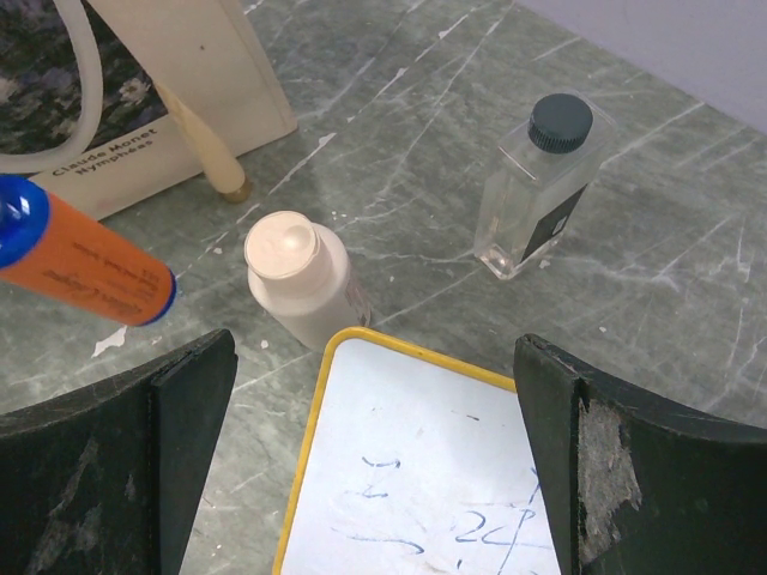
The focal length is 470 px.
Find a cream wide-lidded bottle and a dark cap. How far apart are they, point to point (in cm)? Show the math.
Cream wide-lidded bottle: pixel (302, 280), depth ≈ 29.0 cm
Dark cap: pixel (560, 119), depth ≈ 27.7 cm
Offset in the image plane ≈ 18.1 cm
Depth offset = 29.0 - 27.7 = 1.3 cm
Total distance = √(offset in the image plane² + depth offset²) = √(18.1² + 1.3²) = 18.1 cm
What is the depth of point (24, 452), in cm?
6.5
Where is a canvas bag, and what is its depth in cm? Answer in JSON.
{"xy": [198, 47], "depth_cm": 40.4}
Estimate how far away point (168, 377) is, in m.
0.105
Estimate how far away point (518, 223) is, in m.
0.329
